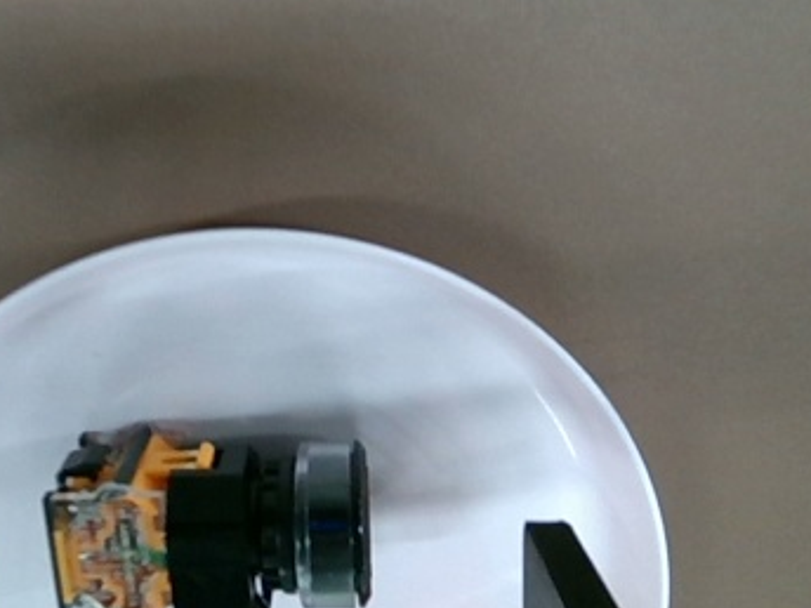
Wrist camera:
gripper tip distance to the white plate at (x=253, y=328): 5.2 cm.
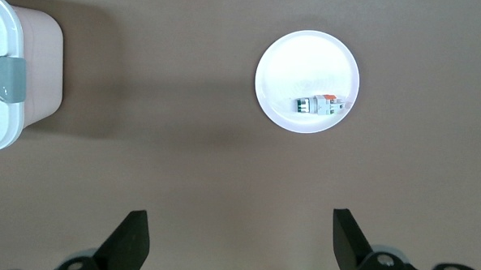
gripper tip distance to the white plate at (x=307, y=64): 43.3 cm.
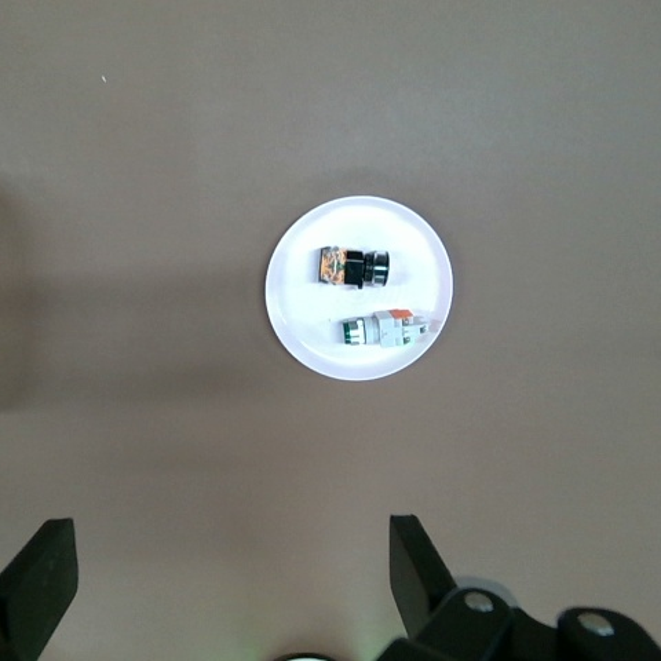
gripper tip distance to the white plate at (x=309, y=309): 40.1 cm.
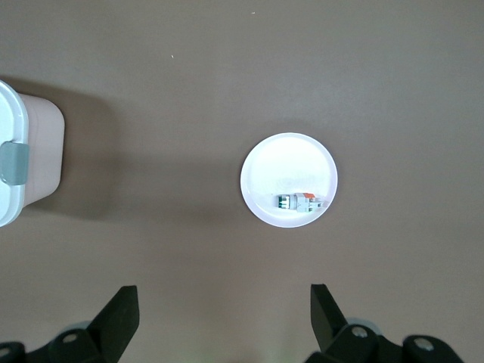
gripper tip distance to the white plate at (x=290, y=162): 43.0 cm.
